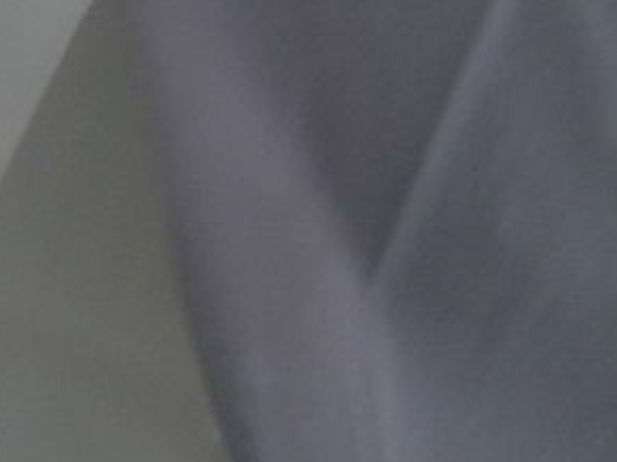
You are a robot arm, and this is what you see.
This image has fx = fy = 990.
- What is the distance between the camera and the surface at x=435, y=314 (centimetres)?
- 30.9 cm
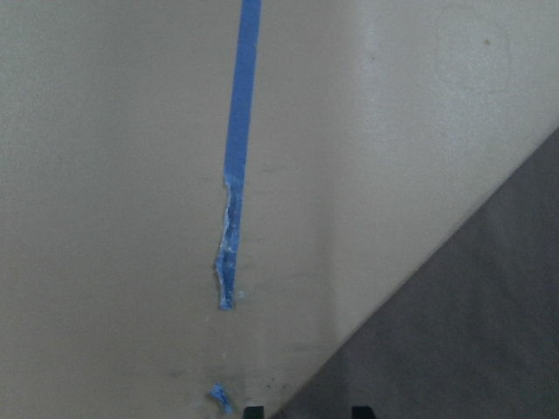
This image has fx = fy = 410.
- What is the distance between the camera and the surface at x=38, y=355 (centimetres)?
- 16.9 cm
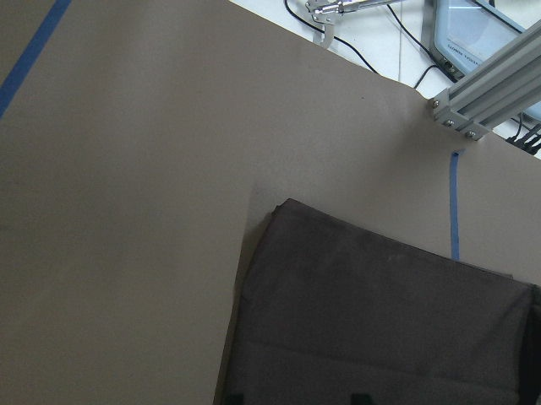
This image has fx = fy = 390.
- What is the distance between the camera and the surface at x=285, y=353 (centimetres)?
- 28.0 cm
